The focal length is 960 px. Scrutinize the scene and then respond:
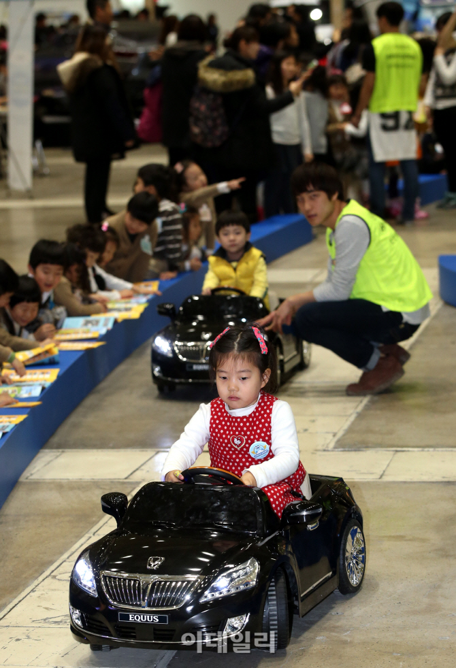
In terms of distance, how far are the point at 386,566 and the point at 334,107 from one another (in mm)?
9691

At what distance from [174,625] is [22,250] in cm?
848

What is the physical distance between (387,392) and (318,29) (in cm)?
2070

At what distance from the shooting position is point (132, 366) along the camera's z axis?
296 inches

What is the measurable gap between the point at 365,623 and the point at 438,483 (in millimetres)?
1444

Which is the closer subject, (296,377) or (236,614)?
(236,614)

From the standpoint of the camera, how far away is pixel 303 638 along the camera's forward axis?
3.50 meters

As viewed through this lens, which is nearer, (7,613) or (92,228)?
(7,613)

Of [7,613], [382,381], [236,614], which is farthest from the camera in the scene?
[382,381]

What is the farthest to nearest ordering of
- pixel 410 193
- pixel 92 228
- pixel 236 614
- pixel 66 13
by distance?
pixel 66 13 → pixel 410 193 → pixel 92 228 → pixel 236 614

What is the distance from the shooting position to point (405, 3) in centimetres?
2575

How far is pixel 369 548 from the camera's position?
424cm

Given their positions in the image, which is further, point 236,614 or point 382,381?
point 382,381

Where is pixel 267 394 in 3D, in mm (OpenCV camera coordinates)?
(160, 249, 3920)

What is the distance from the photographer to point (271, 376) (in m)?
3.93

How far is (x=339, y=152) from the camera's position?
41.7ft

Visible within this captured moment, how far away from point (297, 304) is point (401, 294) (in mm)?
690

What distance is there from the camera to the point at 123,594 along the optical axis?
318 cm

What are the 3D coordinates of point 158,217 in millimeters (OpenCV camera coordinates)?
(-619, -1047, 8586)

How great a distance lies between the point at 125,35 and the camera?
24.4 m

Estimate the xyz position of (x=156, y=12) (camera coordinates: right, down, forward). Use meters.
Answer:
(-2.23, -9.98, 29.72)

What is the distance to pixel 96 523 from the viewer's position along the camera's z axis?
4660 mm

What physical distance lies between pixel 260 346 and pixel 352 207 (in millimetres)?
2656
